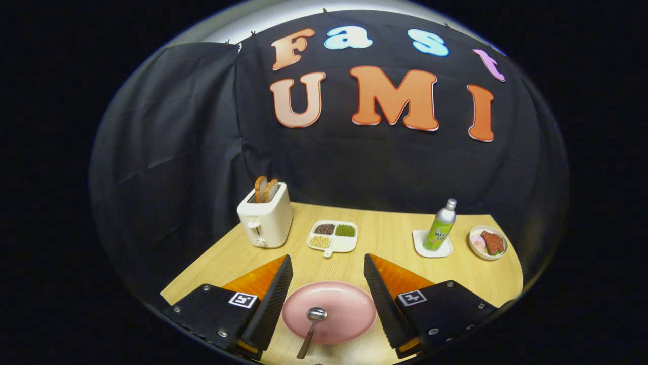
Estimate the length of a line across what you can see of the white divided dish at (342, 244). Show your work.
Real span ~ 16.2 cm
Opposite edges: (308, 237), (357, 240)
Span in pixels = sqrt((357 - 308)**2 + (240 - 237)**2) = 49 px
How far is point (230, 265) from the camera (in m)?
0.394
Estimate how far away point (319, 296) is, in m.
0.309
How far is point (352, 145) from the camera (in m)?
0.678
